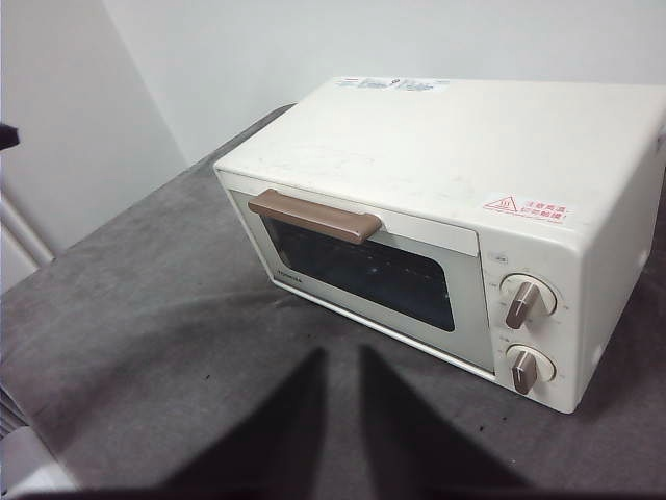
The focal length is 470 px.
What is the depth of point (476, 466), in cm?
7.2
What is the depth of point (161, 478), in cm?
45.0
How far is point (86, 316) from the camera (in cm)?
67.7
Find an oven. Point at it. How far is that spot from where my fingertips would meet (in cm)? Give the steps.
Where the fingertips would meet: at (345, 361), depth ≈ 12.3 cm
Oven: at (446, 178), depth ≈ 34.7 cm
Forward = object depth - fingertip depth = 34.7 - 12.3 = 22.4 cm
Right of the fingertips ≈ 7.7 cm
Down from the fingertips ≈ -8.1 cm
Distance = sqrt(forward^2 + right^2 + down^2) = sqrt(22.4^2 + 7.7^2 + (-8.1)^2) = 25.0 cm
